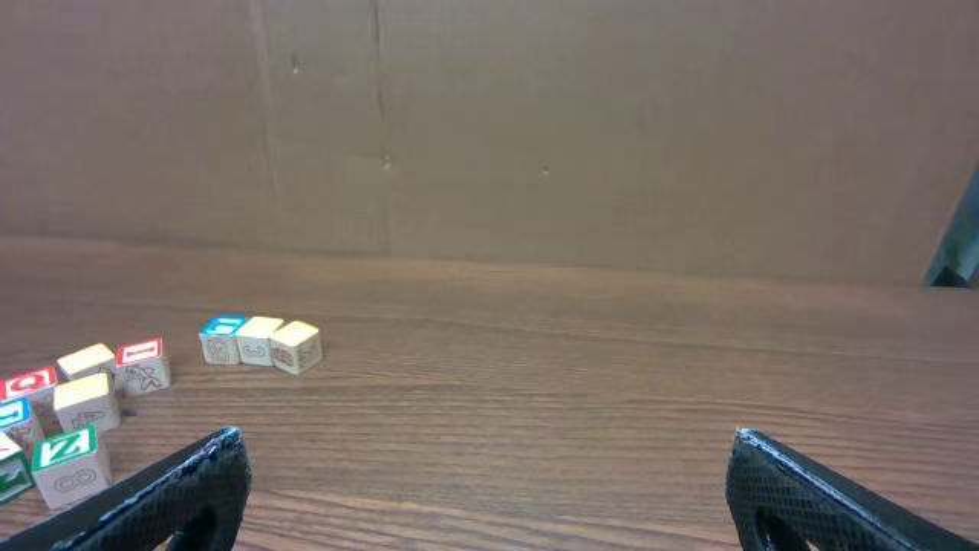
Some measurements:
Before grasping the yellow block at pixel x=72, y=392, should you move the gripper right? Answer yes or no.
Answer: No.
How far must the end effector move forward until its tips are level with the yellow block at pixel x=72, y=392 (cm)? Round it.
Answer: The yellow block at pixel x=72, y=392: 21 cm.
